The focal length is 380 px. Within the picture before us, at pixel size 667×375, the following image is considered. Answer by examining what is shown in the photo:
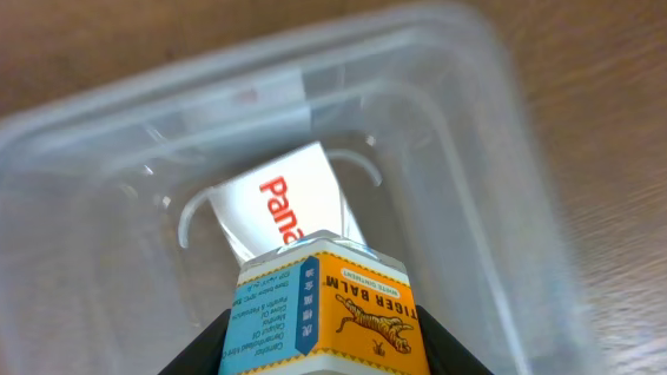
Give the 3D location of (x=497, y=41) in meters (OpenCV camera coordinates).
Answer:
(0.086, -0.077, 0.203)

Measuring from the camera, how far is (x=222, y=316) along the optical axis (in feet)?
0.28

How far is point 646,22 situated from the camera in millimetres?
212

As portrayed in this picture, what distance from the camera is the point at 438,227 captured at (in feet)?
0.64

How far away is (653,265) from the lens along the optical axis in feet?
0.68

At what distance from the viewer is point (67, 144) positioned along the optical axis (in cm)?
18.0

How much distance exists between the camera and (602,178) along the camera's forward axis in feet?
0.67

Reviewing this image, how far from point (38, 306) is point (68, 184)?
0.06 meters

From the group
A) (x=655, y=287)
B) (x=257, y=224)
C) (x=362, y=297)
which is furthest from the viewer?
(x=655, y=287)

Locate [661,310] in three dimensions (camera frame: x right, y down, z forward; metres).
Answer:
(0.176, 0.066, 0.205)

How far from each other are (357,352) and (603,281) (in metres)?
0.20

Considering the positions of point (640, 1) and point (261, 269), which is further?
point (640, 1)

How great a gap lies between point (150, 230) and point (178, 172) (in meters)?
0.03

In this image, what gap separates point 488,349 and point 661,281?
103 mm

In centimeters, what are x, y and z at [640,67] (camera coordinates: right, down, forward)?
(16.8, -6.5, 21.0)

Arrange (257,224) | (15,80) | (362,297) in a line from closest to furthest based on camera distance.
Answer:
(362,297), (257,224), (15,80)

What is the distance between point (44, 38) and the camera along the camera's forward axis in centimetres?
18.1

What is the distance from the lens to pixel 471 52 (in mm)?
201

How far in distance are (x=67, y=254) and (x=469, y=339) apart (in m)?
0.20

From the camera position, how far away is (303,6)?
194mm

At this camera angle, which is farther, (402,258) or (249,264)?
(402,258)

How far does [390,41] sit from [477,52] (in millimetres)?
47
